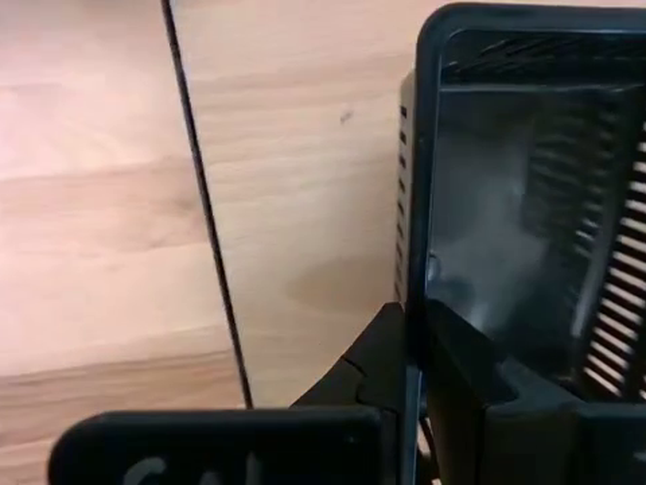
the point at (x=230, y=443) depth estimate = 0.037 m
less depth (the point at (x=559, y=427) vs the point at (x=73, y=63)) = the point at (x=559, y=427)
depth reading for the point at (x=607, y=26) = 0.083 m
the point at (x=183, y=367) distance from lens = 0.232 m
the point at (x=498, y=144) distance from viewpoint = 0.167 m
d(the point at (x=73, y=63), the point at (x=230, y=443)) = 0.242 m
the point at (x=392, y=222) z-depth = 0.229 m
